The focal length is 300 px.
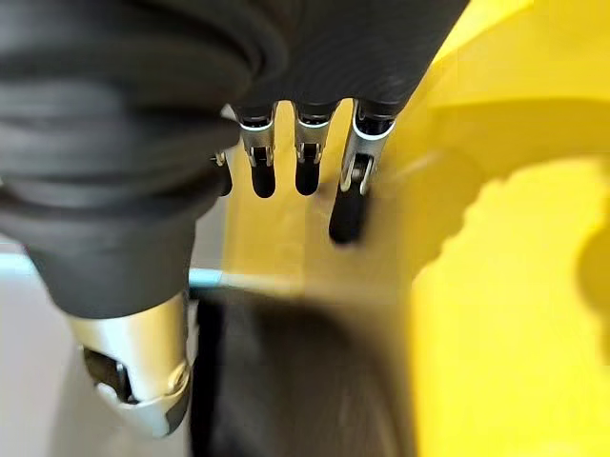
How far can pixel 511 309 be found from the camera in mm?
149

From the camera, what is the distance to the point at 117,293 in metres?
0.067

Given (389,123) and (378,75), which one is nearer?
(378,75)

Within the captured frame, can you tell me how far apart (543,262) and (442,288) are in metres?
0.046

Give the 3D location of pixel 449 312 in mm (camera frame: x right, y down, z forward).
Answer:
(84, 37, 161)

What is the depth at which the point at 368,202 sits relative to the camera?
0.629ft

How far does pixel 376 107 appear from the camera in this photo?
0.334ft

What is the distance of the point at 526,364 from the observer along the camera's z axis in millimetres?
141

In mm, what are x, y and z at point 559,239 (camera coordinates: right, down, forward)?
(128, -2, 144)

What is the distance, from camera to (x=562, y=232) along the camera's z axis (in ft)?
0.473

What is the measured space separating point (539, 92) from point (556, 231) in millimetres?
75

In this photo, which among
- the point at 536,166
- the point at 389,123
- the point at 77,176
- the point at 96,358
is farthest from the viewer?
the point at 536,166

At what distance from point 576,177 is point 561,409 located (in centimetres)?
10.8

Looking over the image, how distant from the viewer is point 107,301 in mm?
68

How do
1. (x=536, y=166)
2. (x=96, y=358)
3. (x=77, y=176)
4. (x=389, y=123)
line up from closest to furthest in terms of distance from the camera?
1. (x=77, y=176)
2. (x=96, y=358)
3. (x=389, y=123)
4. (x=536, y=166)

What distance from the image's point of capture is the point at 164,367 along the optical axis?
0.288 feet

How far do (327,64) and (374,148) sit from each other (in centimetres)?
5.6

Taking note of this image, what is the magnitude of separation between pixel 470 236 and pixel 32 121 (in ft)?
0.588

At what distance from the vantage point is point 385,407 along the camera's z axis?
0.163m

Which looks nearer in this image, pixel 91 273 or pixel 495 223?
pixel 91 273

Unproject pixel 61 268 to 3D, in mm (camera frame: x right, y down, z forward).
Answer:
(-46, 5, 60)

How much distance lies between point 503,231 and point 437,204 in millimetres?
35

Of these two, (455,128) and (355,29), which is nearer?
(355,29)
